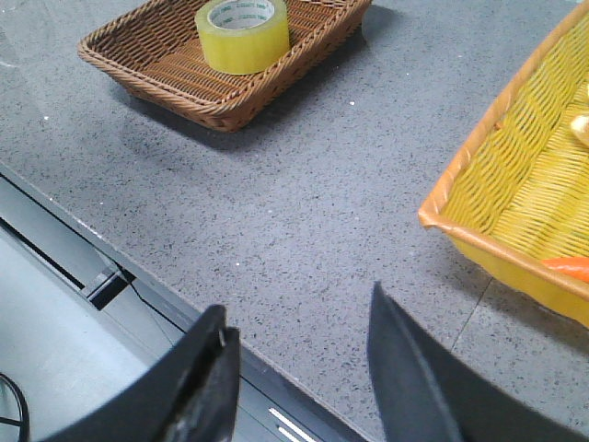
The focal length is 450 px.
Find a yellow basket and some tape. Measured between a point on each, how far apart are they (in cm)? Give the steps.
Yellow basket: pixel (510, 198), depth ~ 38.1 cm
Tape: pixel (242, 32), depth ~ 51.0 cm
Gap in the image plane ~ 30.3 cm
Depth gap = 51.0 - 38.1 = 12.9 cm
Straight-line distance = sqrt(gap in the image plane**2 + depth gap**2) = sqrt(30.3**2 + 12.9**2) = 32.9 cm
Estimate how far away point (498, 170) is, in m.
0.371
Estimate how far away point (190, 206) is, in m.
0.433
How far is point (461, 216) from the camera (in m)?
0.331
